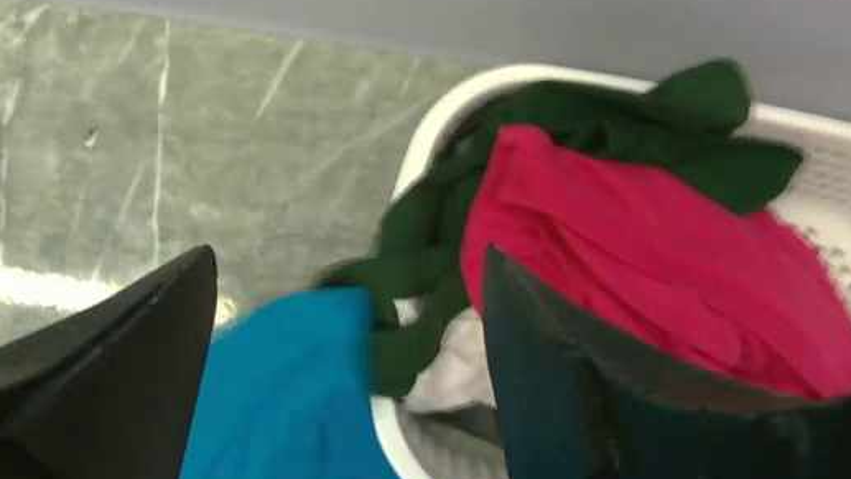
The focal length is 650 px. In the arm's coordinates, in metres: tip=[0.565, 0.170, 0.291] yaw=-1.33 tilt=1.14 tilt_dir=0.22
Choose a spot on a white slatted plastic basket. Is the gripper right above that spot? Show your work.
White slatted plastic basket: at (833, 201)
Going straight down, the gripper lands at: (346, 312)
Offset right in the picture ≈ 0.309 m
Offset up in the picture ≈ 0.075 m
Picture right, in the arm's axes = (cos(yaw), sin(yaw)) = (cos(-1.33), sin(-1.33)) = (0.238, -0.971)
Picture up, in the arm's axes = (-sin(yaw), cos(yaw)) = (0.971, 0.238)
Move = offset right × picture right + offset up × picture up = 0.309 × (0.238, -0.971) + 0.075 × (0.971, 0.238) = (0.146, -0.282) m
Target = tip + move = (0.565, 0.170) + (0.146, -0.282) = (0.711, -0.112) m
Distance to move = √(0.146² + (-0.282)²) = 0.318 m
Lined up (within 0.02 m)? 0.318 ≥ 0.02, so no
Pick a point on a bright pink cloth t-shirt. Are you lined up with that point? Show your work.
Bright pink cloth t-shirt: at (723, 288)
Going straight down, the gripper lands at: (346, 312)
Offset right in the picture ≈ 0.183 m
Offset up in the picture ≈ 0.012 m
Picture right, in the arm's axes = (cos(yaw), sin(yaw)) = (cos(-1.33), sin(-1.33)) = (0.238, -0.971)
Picture up, in the arm's axes = (-sin(yaw), cos(yaw)) = (0.971, 0.238)
Move = offset right × picture right + offset up × picture up = 0.183 × (0.238, -0.971) + 0.012 × (0.971, 0.238) = (0.055, -0.175) m
Target = tip + move = (0.565, 0.170) + (0.055, -0.175) = (0.620, -0.005) m
Distance to move = √(0.055² + (-0.175)²) = 0.183 m
Lined up (within 0.02 m)? 0.183 ≥ 0.02, so no
